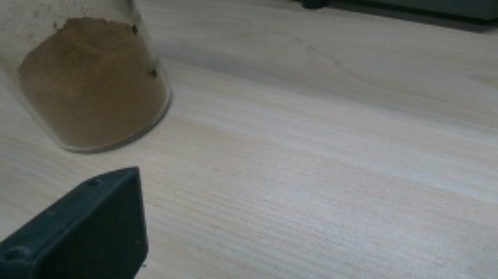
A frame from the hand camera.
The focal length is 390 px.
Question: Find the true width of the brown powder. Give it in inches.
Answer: 2.6in

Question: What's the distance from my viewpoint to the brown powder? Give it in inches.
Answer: 7.8in

